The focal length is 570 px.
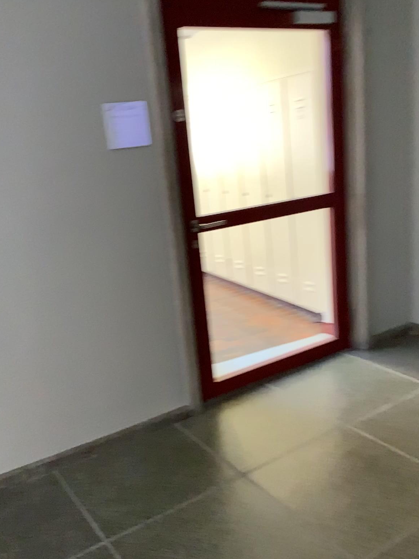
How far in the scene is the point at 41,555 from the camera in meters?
2.24

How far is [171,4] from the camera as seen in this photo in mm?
2929

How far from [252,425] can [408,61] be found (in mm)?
2479

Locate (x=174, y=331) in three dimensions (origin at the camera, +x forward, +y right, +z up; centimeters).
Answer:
(313, -19, -28)

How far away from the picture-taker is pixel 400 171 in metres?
3.82

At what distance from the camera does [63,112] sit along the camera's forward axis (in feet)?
8.61

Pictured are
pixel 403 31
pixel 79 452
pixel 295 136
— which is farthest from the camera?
pixel 295 136

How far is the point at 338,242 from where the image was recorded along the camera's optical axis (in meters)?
3.89

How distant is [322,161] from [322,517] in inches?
90.8

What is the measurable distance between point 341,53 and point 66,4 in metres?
1.74

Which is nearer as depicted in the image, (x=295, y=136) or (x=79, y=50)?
(x=79, y=50)

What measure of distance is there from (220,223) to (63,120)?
1.13 metres

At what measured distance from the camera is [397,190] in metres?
3.85

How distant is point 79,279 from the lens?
9.17 feet

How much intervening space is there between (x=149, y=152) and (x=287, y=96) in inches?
75.5

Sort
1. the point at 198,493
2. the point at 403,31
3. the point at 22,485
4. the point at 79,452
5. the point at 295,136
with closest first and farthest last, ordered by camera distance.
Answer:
the point at 198,493 < the point at 22,485 < the point at 79,452 < the point at 403,31 < the point at 295,136

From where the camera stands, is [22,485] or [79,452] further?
[79,452]

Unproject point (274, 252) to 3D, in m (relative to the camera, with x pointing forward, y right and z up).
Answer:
(4.92, 0.56, 0.23)

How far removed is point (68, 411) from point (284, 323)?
2.02 meters

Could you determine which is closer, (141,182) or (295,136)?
(141,182)

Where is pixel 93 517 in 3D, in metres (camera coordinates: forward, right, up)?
(2.42, -0.49, -1.01)

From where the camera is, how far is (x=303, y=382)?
3515 mm

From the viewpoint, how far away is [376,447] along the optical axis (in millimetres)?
2722
